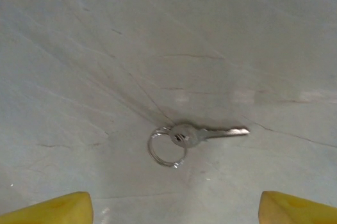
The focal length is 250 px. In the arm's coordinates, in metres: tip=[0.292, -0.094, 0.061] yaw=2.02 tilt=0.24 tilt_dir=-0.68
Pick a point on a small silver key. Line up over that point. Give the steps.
Small silver key: at (210, 134)
Where the gripper would land: (193, 131)
Gap right in the image ~ 0.008 m
Gap up in the image ~ 0.001 m
Image right, in the arm's axes = (cos(yaw), sin(yaw)) = (cos(2.02), sin(2.02)) = (-0.434, 0.901)
Image up, in the arm's axes = (-sin(yaw), cos(yaw)) = (-0.901, -0.434)
Move = gap right * image right + gap up * image up = 0.008 * (-0.434, 0.901) + 0.001 * (-0.901, -0.434) = (-0.004, 0.007) m
New position = tip + move = (0.292, -0.094) + (-0.004, 0.007) = (0.288, -0.087) m
Distance to move = sqrt((-0.004)**2 + 0.007**2) = 0.008 m
Already lined up (within 0.02 m)? 0.008 < 0.02, so yes
